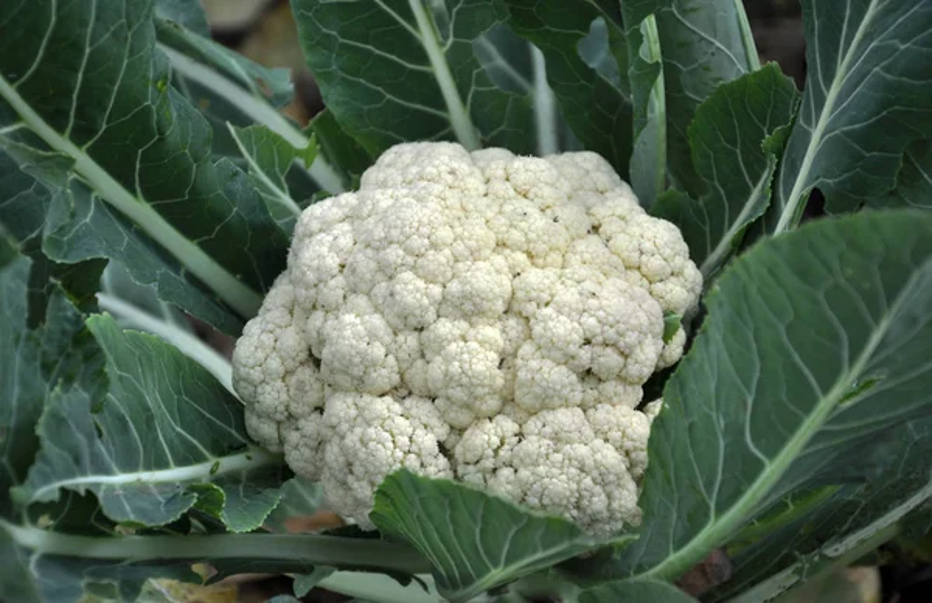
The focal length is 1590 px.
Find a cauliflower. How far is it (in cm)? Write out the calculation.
Position in the image: (471, 334)
Endpoints: (233, 362), (695, 302)
Size in pixels = sqrt((695 - 233)^2 + (362 - 302)^2) = 466 px
Actual size: about 17.1 cm
Distance = focal length * actual size / size in pixels = 1590 * 17.1 / 466 = 58.3 cm
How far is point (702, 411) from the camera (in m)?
0.510
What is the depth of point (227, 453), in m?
0.600
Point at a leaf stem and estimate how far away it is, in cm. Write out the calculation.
Position in the image: (166, 476)
Endpoints: (30, 494), (281, 457)
Size in pixels = sqrt((281 - 30)^2 + (494 - 457)^2) = 254 px
Actual size: about 9.4 cm
Distance = focal length * actual size / size in pixels = 1590 * 9.4 / 254 = 58.8 cm
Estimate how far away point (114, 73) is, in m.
0.586
